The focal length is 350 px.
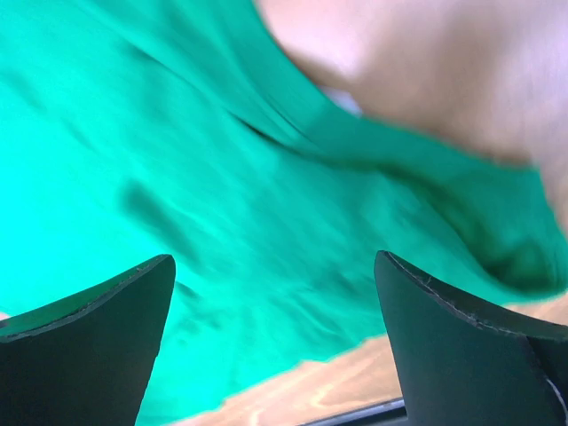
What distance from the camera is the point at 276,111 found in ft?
0.617

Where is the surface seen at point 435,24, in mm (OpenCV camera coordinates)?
(62, -79, 143)

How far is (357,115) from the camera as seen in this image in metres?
0.174

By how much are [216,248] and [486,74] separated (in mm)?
195

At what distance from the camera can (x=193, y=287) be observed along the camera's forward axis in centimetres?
29.2

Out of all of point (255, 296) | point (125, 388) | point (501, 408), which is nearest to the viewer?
point (501, 408)

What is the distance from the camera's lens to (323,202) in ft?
0.671

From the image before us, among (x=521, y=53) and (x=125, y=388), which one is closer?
(x=125, y=388)

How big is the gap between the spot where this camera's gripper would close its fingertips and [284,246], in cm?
8.3

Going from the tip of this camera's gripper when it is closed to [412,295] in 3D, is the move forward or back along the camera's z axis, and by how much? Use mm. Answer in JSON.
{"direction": "back", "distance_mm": 43}

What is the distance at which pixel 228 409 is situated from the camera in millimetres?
380

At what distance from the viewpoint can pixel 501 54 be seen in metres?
0.140

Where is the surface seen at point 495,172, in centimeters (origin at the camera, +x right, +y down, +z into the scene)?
(9.7, -2.0, 16.1)

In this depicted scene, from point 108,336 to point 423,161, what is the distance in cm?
15.1

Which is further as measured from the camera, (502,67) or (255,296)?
(255,296)

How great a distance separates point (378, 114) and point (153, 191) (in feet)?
0.546

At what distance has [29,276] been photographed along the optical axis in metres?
0.404

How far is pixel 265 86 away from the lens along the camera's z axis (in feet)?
0.601

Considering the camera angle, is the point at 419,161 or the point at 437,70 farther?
the point at 419,161

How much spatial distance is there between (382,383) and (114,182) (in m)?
0.254

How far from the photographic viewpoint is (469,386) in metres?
0.074

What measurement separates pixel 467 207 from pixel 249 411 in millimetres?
311

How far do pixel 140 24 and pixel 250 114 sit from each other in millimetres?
79

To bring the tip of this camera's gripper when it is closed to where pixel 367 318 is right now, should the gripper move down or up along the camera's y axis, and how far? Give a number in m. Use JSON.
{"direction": "down", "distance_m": 0.050}

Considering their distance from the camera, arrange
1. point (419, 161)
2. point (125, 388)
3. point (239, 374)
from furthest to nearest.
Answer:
point (239, 374) > point (419, 161) > point (125, 388)

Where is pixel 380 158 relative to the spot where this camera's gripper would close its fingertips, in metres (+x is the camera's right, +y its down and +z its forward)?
(0.054, -0.048, 0.030)

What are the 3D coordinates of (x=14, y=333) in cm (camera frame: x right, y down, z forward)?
(-5.3, 2.3, 6.8)
